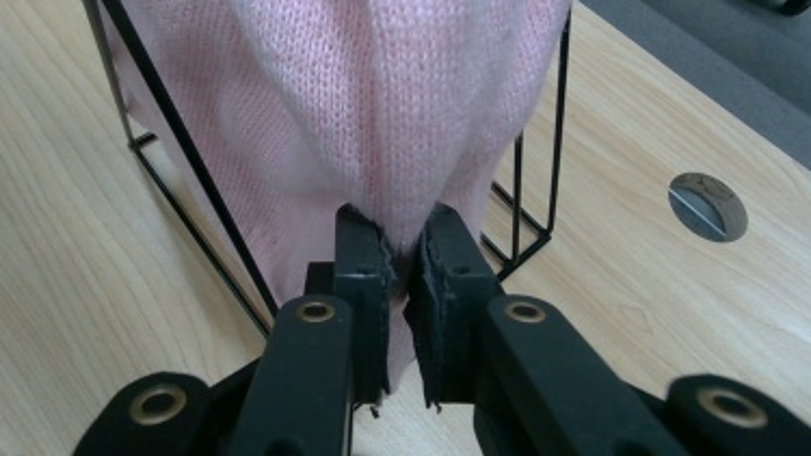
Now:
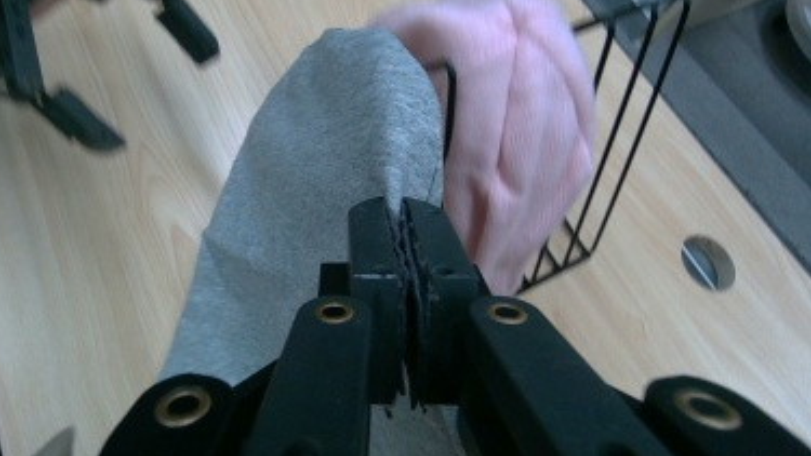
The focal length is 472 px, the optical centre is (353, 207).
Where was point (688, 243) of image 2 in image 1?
[675, 186]
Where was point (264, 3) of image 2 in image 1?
[55, 2]
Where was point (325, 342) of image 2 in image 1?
on the gripper
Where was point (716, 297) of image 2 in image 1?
[731, 248]
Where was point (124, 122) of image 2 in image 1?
out of view
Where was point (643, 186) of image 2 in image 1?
[599, 126]
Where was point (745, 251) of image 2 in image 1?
[750, 180]
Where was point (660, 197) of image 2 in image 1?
[625, 135]
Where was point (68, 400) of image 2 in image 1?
out of view
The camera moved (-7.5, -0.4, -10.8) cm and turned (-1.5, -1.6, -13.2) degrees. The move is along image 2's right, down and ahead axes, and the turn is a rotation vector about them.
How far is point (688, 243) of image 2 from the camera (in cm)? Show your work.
Same point in image 1: (675, 186)
Lens distortion: small
Without the rotation = (675, 186) rotated by (1.5, 1.6, 13.2) degrees = (692, 250)
Parallax in y = 250 - 243 = 7 px, too small to triangulate
Depth ≈ 40.3 cm
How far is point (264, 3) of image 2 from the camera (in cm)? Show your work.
Same point in image 1: (55, 2)
Lens distortion: small
Without the rotation = (55, 2) rotated by (1.5, 1.6, 13.2) degrees = (125, -71)
Parallax in x = 125 - 264 = -139 px
Pixels from centre = 125 - 353 = -228 px
Depth = (focal length · move right - pixels from centre · move ahead) / parallax = (472 · (-7.5) - (-228) · (-10.8)) / (-139) = (-3540 - 2462.4) / (-139) = -6002.4 / (-139) = 43.2 cm
